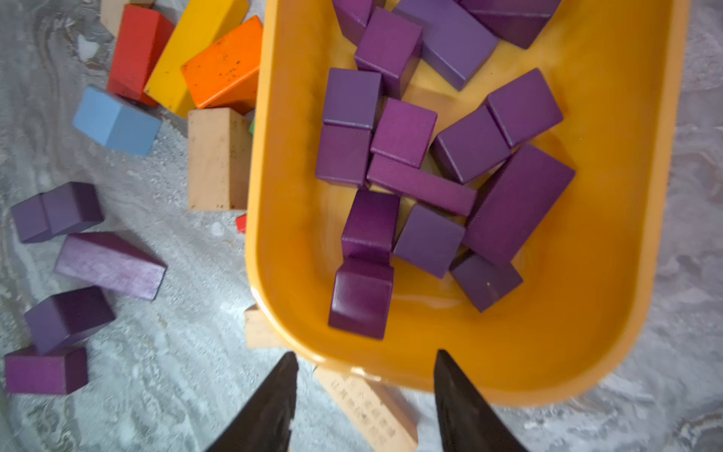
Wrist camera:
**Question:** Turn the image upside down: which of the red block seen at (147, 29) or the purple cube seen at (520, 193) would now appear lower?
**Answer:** The red block.

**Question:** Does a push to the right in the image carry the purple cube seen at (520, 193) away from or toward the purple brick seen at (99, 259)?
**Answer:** Away from.

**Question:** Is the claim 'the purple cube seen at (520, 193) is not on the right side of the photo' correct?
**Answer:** No.

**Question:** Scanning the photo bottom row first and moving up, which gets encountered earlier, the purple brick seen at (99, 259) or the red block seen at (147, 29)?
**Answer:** The purple brick.

